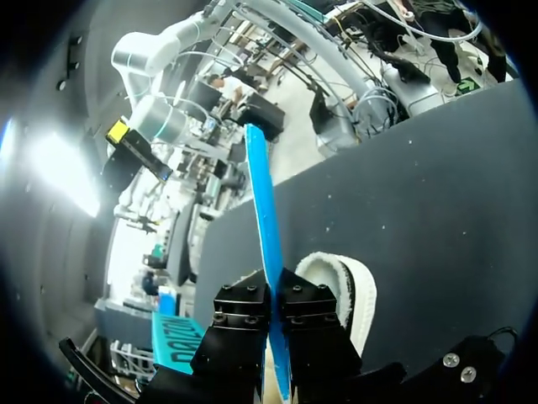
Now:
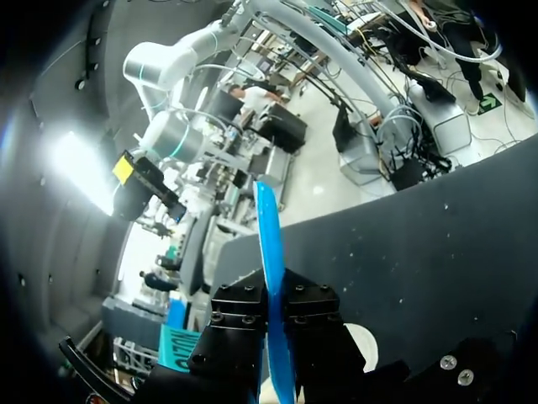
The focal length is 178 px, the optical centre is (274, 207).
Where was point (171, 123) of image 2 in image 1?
[156, 104]
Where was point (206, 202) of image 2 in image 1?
[188, 197]
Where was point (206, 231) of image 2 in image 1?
[190, 220]
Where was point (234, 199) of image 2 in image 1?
[215, 191]
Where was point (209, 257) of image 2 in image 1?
[195, 250]
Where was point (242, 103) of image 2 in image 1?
[220, 94]
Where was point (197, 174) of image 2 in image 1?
[178, 168]
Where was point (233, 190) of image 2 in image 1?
[214, 182]
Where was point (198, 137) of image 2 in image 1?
[181, 119]
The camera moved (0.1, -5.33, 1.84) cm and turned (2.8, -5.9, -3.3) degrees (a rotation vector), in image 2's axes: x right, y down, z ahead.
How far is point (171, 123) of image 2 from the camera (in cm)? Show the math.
Match in image 1: (156, 104)
Lens distortion: too large to triangulate
Depth by eye ≈ 35.0 cm
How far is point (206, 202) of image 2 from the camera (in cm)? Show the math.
Match in image 1: (188, 197)
Lens distortion: too large to triangulate
Depth by eye ≈ 419.6 cm
